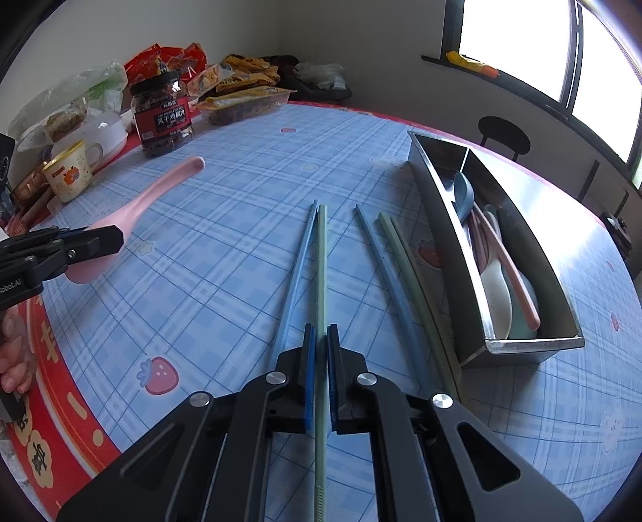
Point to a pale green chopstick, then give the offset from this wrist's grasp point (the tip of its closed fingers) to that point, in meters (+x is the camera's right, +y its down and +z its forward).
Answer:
[321,261], offset (0.000, -0.040, 0.040)

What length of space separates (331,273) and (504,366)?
0.448 ft

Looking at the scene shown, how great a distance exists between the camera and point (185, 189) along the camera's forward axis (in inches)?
9.35

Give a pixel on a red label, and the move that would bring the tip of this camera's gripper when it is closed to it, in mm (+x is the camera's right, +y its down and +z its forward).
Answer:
(163, 117), offset (-245, -270, 145)

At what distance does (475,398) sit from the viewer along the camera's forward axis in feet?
0.353

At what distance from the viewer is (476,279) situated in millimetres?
113

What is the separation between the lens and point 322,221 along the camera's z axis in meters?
0.196

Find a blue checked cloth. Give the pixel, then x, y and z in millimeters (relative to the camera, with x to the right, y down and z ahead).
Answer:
(225, 257), at (-69, -7, 173)

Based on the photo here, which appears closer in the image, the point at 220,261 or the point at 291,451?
the point at 291,451

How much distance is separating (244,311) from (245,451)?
0.102m

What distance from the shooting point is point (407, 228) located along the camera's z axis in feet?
0.658

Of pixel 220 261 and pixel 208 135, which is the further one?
pixel 208 135

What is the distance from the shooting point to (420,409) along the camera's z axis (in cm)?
7.0

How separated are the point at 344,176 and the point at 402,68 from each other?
3.481ft

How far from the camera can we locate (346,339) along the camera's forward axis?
0.135 m

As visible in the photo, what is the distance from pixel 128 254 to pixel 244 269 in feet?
0.393

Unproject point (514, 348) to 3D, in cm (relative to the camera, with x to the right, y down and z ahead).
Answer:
(9.3, 3.9, 8.7)

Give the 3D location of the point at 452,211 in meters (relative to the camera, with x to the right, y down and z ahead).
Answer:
(0.093, -0.039, 0.153)

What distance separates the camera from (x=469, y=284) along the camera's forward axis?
118 mm

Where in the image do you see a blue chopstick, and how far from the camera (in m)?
[299,257], 0.171 m

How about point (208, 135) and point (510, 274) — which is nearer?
point (510, 274)
